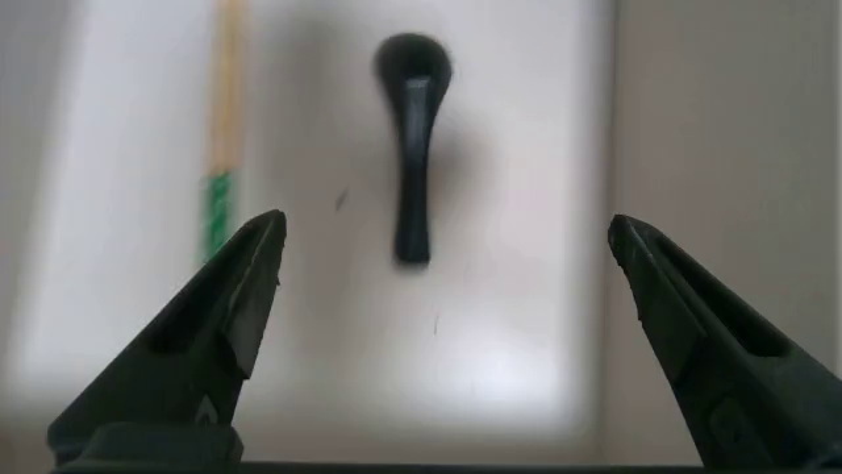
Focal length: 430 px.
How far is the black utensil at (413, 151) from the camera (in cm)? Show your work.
Actual size: about 14.8 cm
Endpoints: (413, 34), (413, 263)
Size in the image = 263 - 34 = 229 px
Distance = focal length * actual size / size in the image = 430 * 14.8 / 229 = 27.8 cm
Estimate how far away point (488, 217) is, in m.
0.281
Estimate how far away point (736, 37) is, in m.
0.188
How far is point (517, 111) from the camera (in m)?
0.291
